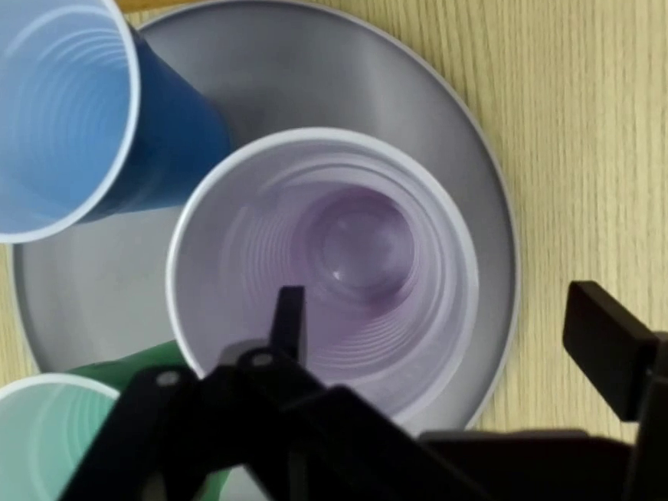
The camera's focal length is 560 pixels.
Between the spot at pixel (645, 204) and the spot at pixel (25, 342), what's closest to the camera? spot at pixel (645, 204)
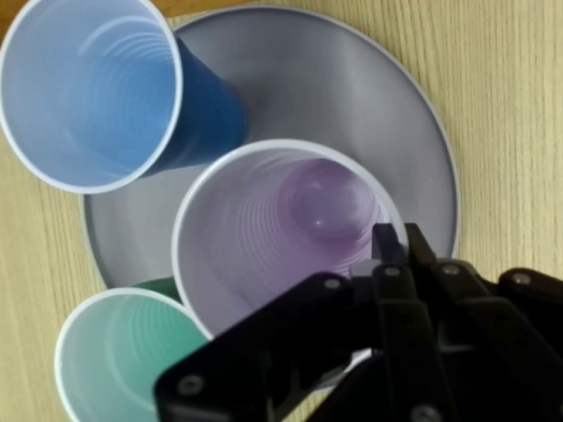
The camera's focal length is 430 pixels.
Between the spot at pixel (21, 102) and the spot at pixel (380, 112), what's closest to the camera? spot at pixel (21, 102)
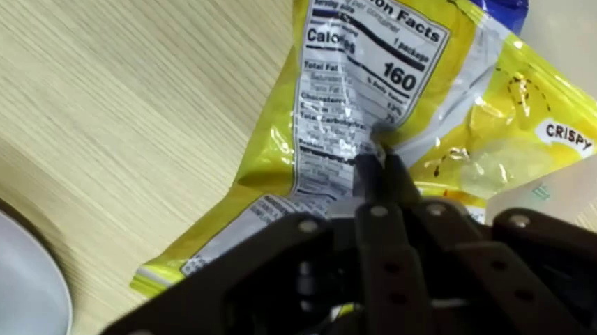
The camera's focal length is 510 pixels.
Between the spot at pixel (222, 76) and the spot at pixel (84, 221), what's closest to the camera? spot at pixel (222, 76)
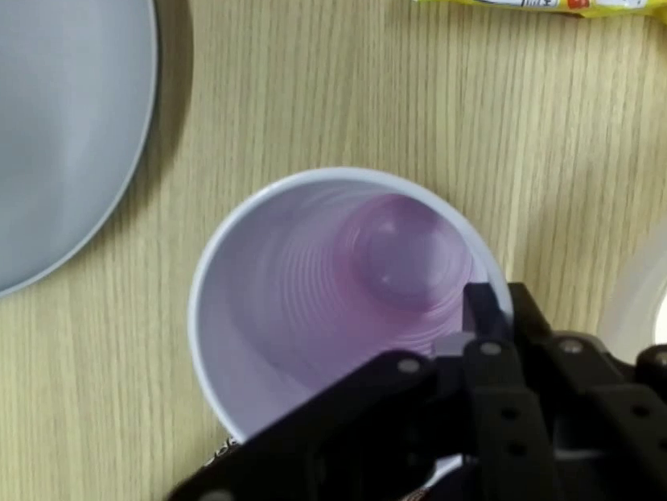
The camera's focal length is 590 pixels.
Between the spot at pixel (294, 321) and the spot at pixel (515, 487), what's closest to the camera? spot at pixel (515, 487)
